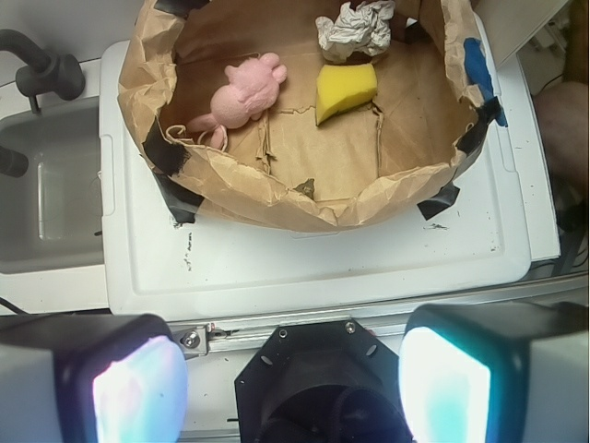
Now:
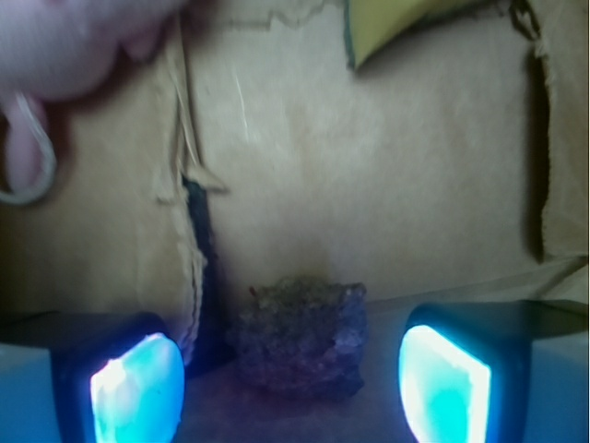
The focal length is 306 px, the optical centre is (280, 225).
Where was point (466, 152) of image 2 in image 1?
[354, 152]
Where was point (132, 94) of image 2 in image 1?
[250, 130]
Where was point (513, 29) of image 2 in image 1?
[372, 113]
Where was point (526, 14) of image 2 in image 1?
[377, 108]
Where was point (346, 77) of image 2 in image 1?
[315, 129]
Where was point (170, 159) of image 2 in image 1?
[261, 147]
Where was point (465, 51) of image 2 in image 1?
[354, 121]
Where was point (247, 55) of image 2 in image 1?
[286, 121]
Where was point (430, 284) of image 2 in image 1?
[343, 195]
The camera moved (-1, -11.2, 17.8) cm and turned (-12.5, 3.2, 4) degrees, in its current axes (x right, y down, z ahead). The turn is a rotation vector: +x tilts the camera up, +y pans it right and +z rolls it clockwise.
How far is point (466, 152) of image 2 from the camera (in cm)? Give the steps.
In image 1: (354, 152)
Lens distortion: too large to triangulate
Depth ≈ 9.2 cm
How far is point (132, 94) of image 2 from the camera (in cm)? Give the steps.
In image 1: (250, 130)
Lens distortion: small
Without the rotation = (250, 130) rotated by (12.5, -3.2, -4) degrees = (219, 52)
Parallax in x = 219 − 132 = 87 px
Pixels from centre = 219 − 280 = -61 px
Depth = (focal length × move right − pixels from centre × move ahead) / parallax = (306 × (-1) − (-61) × 17.8) / 87 = (-306 − (-1085.8)) / 87 = 779.8 / 87 = 9.0 cm
